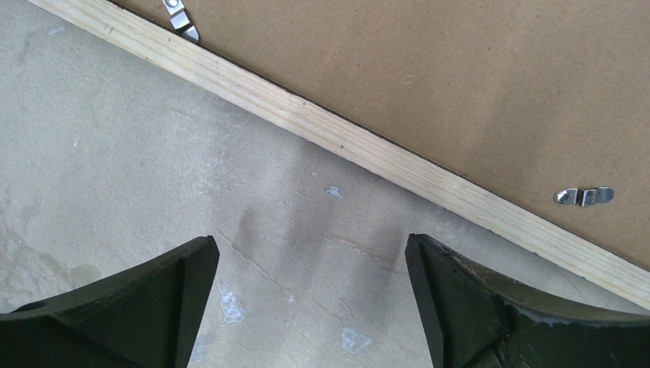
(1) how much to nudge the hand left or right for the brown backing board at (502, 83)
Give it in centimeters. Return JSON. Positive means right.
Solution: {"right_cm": 8.0}
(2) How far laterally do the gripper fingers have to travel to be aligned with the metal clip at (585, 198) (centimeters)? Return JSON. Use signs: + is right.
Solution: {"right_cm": 12.1}
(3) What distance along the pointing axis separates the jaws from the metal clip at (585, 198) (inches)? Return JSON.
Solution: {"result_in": 0.5}
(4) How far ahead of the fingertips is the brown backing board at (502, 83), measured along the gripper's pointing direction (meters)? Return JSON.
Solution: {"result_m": 0.043}
